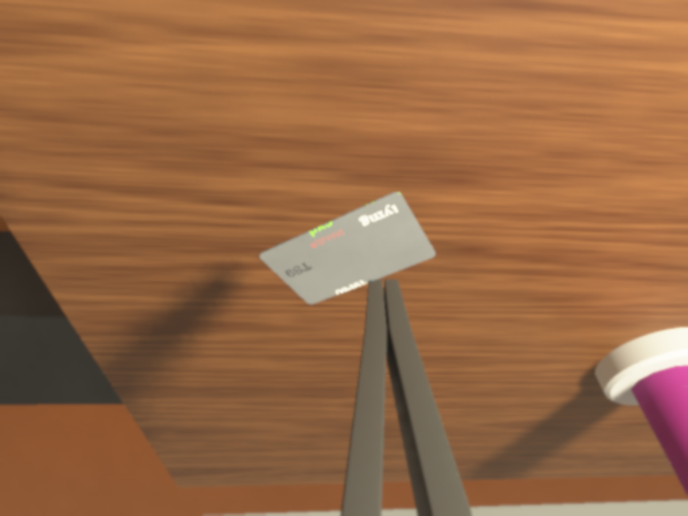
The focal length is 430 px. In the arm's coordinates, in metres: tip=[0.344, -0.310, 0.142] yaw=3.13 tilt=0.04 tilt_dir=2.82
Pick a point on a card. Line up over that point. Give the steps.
Card: at (351, 250)
Where the gripper would land: (361, 149)
Error right in the image ≈ -0.005 m
Error up in the image ≈ -0.064 m
Image right, in the arm's axes = (cos(yaw), sin(yaw)) = (cos(3.13), sin(3.13)) = (-1.000, 0.012)
Image up, in the arm's axes = (-sin(yaw), cos(yaw)) = (-0.012, -1.000)
Move = error right * image right + error up * image up = -0.005 * (-1.000, 0.012) + (-0.064) * (-0.012, -1.000) = (0.006, 0.064) m
Goal = tip + move = (0.344, -0.310) + (0.006, 0.064) = (0.350, -0.246) m
Length of the move = sqrt(0.006^2 + 0.064^2) = 0.064 m
Lined up before the move (within 0.02 m)? 0.064 >= 0.02, so no
